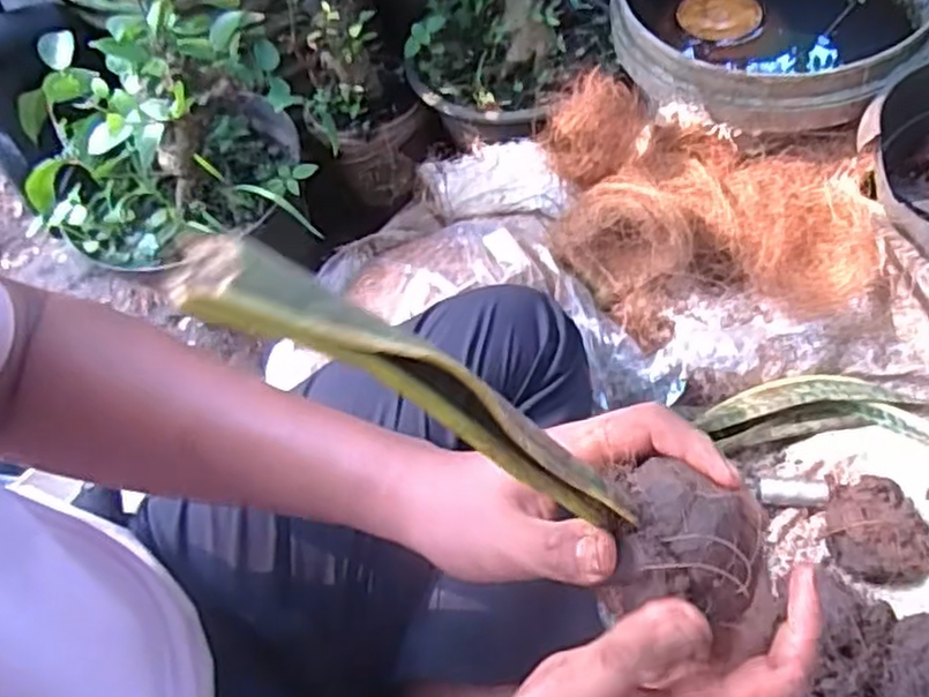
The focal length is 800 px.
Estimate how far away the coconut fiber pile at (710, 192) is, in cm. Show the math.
Edge pixels: (551, 234), (877, 232)
True size ≈ 29.3 cm
Size in the image = √((877 − 551)² + (234 − 232)²) = 326 px
Distance = focal length × true size / size in the image = 800 × 29.3 / 326 = 71.9 cm
